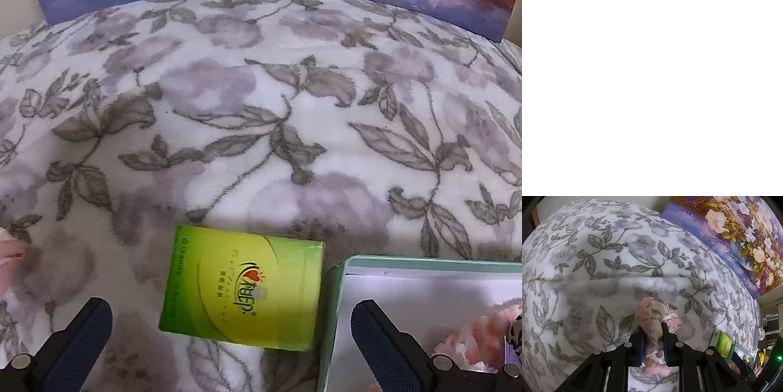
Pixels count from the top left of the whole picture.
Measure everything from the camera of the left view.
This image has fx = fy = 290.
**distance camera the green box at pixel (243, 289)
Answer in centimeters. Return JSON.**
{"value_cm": 11.1}

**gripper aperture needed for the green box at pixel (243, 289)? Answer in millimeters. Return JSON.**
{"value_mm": 62}

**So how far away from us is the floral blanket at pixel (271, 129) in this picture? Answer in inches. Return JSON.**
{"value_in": 6.4}

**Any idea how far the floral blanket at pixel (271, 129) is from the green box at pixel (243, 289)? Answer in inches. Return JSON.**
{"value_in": 3.8}

